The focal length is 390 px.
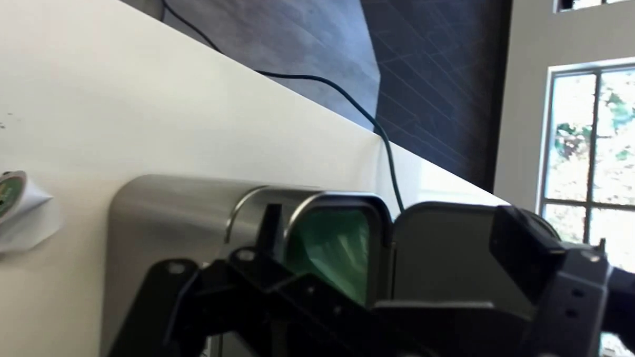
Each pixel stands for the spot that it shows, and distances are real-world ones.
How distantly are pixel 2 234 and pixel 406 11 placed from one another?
3.03 meters

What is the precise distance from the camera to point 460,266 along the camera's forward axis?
0.881ft

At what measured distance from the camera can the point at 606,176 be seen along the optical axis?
3.20m

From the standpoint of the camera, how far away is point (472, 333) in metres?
0.09

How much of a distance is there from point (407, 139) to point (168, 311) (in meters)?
2.97

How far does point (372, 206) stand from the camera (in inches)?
10.96

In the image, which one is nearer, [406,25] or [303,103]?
[303,103]

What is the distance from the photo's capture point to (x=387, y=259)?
28.7cm

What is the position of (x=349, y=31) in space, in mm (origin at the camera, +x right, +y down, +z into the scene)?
(194, -900, 2360)

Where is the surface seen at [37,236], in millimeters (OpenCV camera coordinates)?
(-194, 40, 266)

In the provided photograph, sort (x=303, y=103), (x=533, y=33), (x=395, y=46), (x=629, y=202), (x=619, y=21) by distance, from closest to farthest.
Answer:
(x=303, y=103) < (x=395, y=46) < (x=629, y=202) < (x=619, y=21) < (x=533, y=33)

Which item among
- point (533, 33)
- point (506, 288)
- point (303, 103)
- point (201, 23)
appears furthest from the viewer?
point (533, 33)

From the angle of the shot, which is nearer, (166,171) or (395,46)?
(166,171)

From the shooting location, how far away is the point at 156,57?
365 millimetres

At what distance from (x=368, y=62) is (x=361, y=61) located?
3.12 inches

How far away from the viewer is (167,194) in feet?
0.97

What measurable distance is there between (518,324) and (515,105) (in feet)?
14.01

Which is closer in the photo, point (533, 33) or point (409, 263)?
point (409, 263)

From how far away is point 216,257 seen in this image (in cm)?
23.4

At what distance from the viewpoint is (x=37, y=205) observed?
264 millimetres

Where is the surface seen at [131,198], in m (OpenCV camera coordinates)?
(-0.153, 0.016, 0.318)

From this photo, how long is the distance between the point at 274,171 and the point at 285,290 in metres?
0.40

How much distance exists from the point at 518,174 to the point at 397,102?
168.0 centimetres
